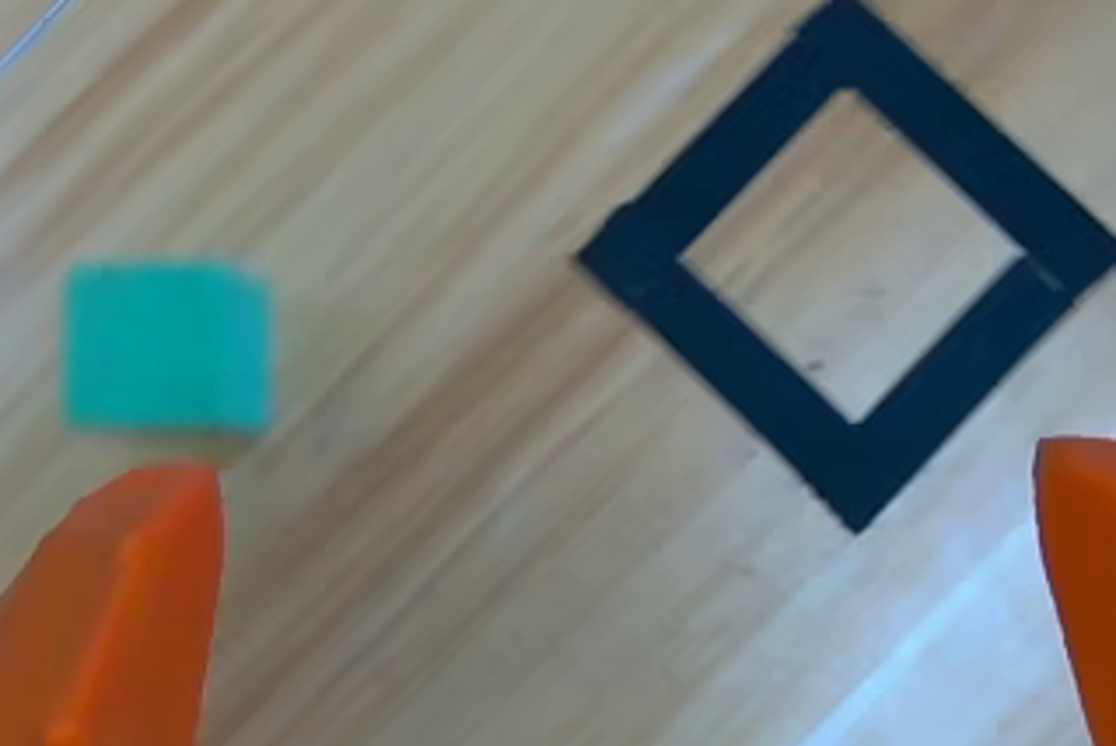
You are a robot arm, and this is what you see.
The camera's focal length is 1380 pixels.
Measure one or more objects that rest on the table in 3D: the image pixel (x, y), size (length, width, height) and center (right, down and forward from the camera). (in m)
1. green cube: [148, 344]; [0.042, 0.038, 0.041]; [-0.095, -0.004, 0.351] m

